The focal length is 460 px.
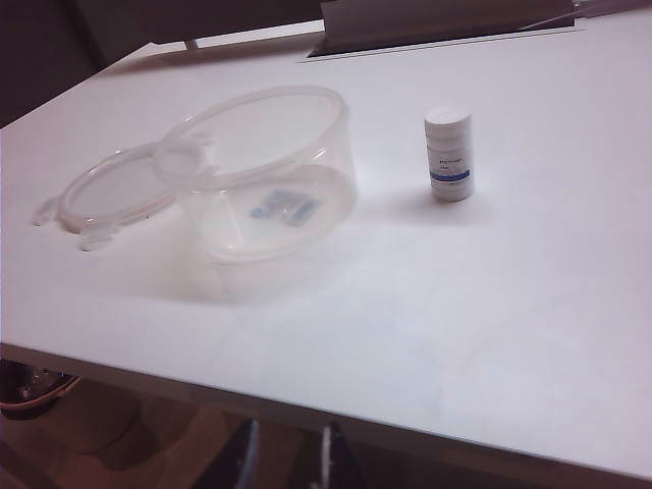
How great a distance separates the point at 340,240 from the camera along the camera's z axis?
342 mm

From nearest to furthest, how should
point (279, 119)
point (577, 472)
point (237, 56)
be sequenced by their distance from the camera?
point (577, 472)
point (279, 119)
point (237, 56)

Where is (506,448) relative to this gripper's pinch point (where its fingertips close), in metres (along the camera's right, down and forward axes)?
(0.085, 0.052, 0.107)

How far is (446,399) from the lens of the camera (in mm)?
226

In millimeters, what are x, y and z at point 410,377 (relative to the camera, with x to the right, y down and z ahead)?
(40, 70, 240)

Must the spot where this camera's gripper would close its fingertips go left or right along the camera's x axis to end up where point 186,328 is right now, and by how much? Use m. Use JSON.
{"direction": "left", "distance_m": 0.087}

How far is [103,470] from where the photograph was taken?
104.9cm

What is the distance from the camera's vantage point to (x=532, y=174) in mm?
353

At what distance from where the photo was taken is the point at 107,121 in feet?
2.296

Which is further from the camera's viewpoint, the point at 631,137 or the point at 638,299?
the point at 631,137

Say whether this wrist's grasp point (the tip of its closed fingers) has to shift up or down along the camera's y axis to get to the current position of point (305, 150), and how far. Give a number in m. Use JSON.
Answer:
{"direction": "up", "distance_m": 0.099}

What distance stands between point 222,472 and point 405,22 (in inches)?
29.66

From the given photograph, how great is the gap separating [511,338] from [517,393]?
0.033 metres

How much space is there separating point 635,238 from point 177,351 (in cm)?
28.8

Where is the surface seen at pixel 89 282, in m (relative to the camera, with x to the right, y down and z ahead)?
(-0.195, 0.032, 0.375)

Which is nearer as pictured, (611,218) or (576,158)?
(611,218)

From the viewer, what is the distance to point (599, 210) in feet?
1.002

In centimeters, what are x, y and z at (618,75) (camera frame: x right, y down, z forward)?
(27.7, -16.1, 44.8)

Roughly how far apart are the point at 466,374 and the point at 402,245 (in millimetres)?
111

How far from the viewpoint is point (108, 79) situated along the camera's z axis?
2.971 feet

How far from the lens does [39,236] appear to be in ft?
1.501

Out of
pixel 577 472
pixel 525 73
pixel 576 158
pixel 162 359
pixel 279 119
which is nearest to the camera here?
pixel 577 472

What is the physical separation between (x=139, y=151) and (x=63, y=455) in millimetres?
919

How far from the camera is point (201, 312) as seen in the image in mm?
317

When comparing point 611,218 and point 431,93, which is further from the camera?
point 431,93

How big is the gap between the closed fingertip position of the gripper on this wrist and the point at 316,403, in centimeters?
15.2

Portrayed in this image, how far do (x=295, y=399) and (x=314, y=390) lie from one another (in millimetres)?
11
